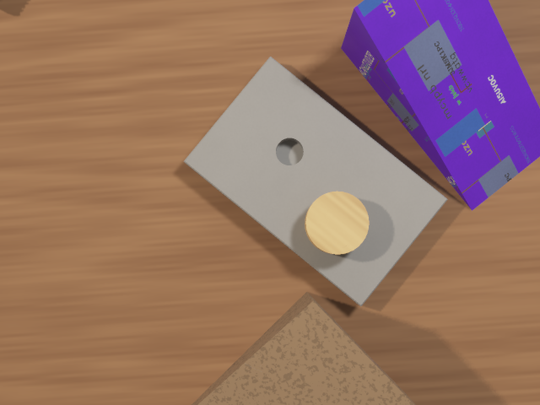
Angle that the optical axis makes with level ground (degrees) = 87
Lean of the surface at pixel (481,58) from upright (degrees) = 56
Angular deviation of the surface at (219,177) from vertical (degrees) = 90
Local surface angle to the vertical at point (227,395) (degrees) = 60
